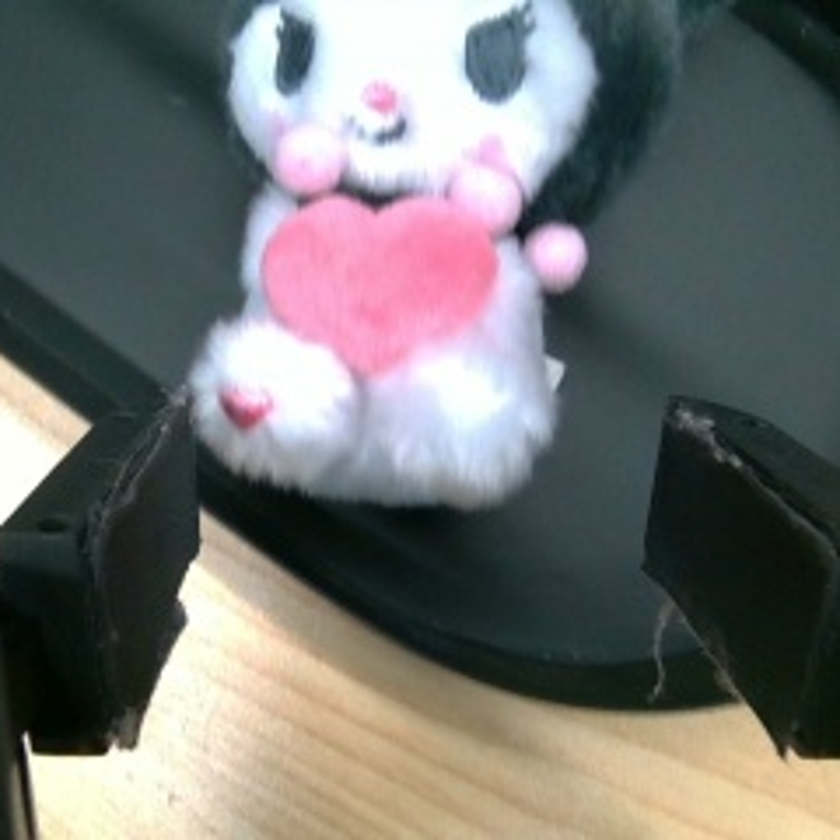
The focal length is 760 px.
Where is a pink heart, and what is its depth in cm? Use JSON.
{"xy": [376, 278], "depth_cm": 10.2}
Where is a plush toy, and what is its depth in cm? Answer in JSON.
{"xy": [442, 117], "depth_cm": 10.8}
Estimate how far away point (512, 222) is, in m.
0.109
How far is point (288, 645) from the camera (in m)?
0.148
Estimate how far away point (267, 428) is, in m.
0.104
